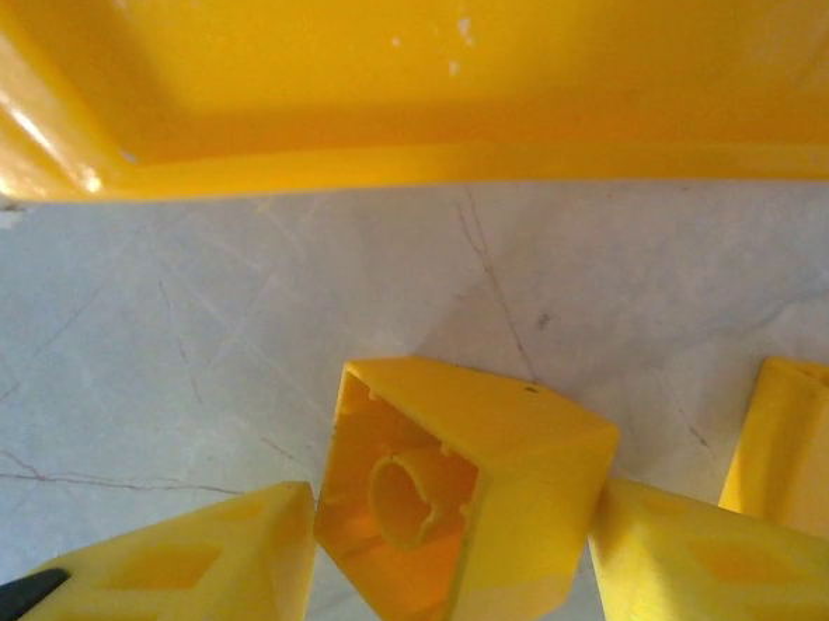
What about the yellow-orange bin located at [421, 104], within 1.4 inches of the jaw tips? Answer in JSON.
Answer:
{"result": false}
